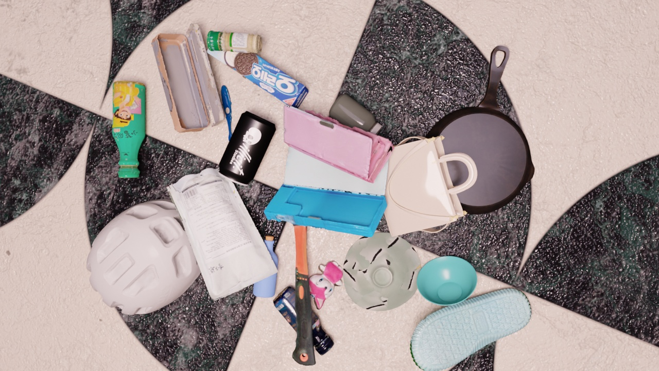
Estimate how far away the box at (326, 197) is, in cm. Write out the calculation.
Edge pixels: (279, 189), (386, 206)
True size ≈ 22.4 cm
Apparent size = √((386 - 279)² + (206 - 189)²) = 108 px
Focal length ≈ 470 px
Depth = focal length × true size / apparent size = 470 × 22.4 / 108 = 97.5 cm
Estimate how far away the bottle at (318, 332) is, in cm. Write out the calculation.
Edge pixels: (280, 293), (329, 350)
True size ≈ 16.2 cm
Apparent size = √((329 - 280)² + (350 - 293)²) = 75 px
Depth = focal length × true size / apparent size = 470 × 16.2 / 75 = 101.5 cm
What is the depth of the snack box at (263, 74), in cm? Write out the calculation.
Edge pixels: (209, 31), (306, 96)
True size ≈ 25.1 cm
Apparent size = √((306 - 209)² + (96 - 31)²) = 117 px
Depth = focal length × true size / apparent size = 470 × 25.1 / 117 = 100.8 cm
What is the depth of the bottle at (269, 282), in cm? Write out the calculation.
Edge pixels: (271, 235), (262, 297)
True size ≈ 13.7 cm
Apparent size = √((271 - 262)² + (297 - 235)²) = 63 px
Depth = focal length × true size / apparent size = 470 × 13.7 / 63 = 102.2 cm
